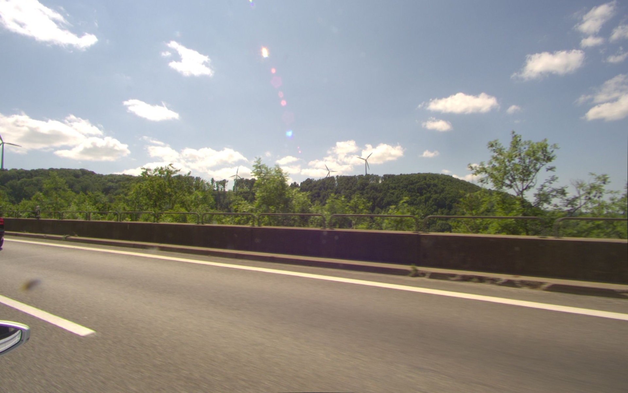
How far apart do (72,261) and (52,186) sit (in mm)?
22363

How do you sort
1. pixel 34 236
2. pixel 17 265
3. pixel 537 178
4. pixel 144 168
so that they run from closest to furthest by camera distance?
1. pixel 17 265
2. pixel 34 236
3. pixel 537 178
4. pixel 144 168

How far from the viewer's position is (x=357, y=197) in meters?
22.2

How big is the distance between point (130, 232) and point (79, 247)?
1.73 metres

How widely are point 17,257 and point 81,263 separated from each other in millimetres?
2870

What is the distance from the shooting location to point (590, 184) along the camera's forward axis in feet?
51.6

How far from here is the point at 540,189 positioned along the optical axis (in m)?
18.4

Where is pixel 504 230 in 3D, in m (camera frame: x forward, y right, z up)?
(16.01, 9.46, -1.32)

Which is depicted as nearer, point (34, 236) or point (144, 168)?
point (34, 236)

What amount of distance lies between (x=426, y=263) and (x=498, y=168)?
1369 cm

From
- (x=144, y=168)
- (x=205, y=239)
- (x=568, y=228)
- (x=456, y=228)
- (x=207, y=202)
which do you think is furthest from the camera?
(x=144, y=168)

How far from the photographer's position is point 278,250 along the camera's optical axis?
367 inches

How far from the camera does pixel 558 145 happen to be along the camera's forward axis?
17.2 m

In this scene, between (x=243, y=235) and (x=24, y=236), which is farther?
(x=24, y=236)

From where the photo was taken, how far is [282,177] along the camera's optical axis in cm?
1585

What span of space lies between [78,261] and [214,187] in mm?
14381

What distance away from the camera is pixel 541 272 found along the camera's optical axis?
245 inches

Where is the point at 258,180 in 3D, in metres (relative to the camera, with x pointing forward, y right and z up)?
(17.17, -3.00, 1.15)

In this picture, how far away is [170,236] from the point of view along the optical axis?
11736 millimetres

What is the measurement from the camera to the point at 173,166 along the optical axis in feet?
97.2

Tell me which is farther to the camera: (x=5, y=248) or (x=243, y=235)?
(x=5, y=248)

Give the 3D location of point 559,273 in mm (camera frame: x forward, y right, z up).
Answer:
(6103, 4660, -1290)

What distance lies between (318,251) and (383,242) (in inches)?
71.2
